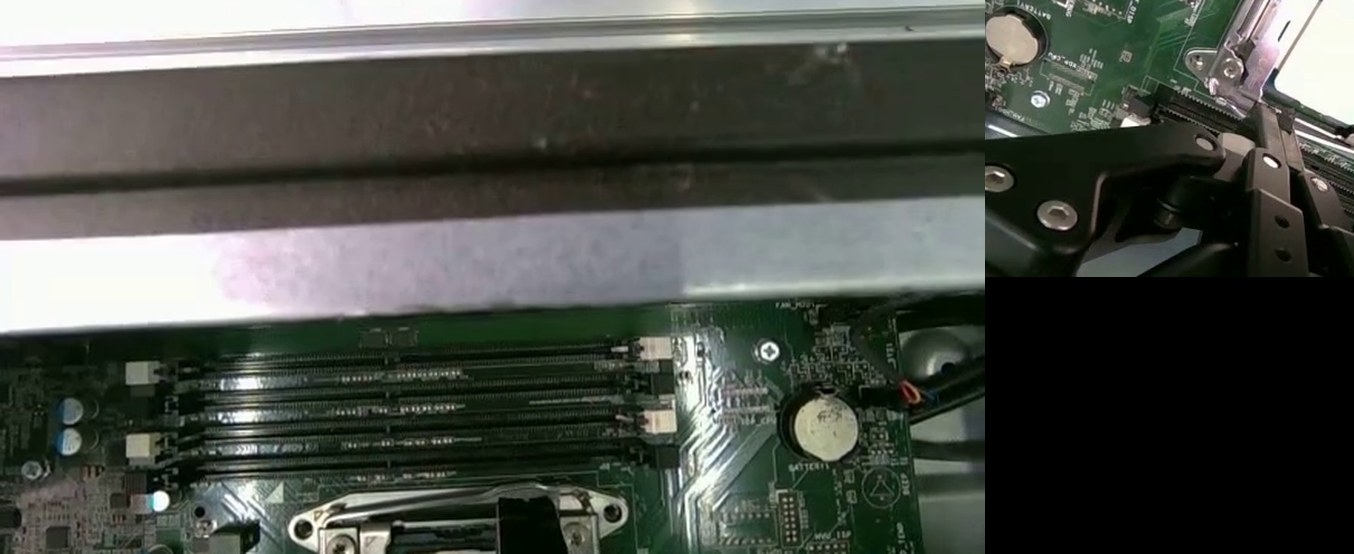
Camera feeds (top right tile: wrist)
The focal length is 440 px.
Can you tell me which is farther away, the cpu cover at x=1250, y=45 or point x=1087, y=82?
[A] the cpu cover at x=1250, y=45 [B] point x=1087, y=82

B

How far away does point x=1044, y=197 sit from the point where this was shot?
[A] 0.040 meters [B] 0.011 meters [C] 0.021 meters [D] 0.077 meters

D

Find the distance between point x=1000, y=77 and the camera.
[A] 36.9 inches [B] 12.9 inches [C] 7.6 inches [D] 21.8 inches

C

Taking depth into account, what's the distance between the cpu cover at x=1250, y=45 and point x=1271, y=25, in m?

0.011 meters

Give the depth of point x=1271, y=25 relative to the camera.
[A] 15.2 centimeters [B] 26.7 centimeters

A

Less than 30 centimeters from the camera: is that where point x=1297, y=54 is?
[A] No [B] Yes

B

